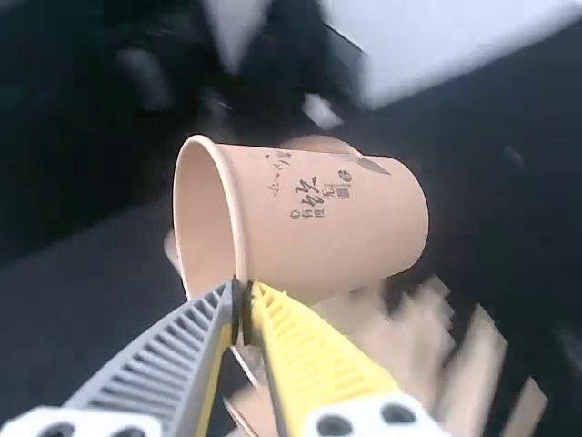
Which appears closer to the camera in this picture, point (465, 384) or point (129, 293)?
point (465, 384)

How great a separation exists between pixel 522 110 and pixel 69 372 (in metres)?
0.596

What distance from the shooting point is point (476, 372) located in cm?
35.4

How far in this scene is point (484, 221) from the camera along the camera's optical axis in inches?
18.03

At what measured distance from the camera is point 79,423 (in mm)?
69

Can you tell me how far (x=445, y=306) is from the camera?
40.0cm

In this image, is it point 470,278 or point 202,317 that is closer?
point 202,317

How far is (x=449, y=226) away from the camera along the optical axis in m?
0.463

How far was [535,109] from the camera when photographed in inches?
19.76

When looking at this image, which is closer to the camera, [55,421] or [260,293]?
[55,421]

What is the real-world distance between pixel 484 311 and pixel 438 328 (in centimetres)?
4.9

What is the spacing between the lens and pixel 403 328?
383 millimetres

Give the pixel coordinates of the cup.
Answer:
[309,228]

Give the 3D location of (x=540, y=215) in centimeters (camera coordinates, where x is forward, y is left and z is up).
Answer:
(45.0, -28.2, -0.2)

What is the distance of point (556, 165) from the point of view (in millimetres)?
472

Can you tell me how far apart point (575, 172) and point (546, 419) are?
27.3 cm

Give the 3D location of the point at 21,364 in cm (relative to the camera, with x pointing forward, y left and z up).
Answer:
(44.1, 27.6, -16.1)

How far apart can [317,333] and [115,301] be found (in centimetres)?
43.0
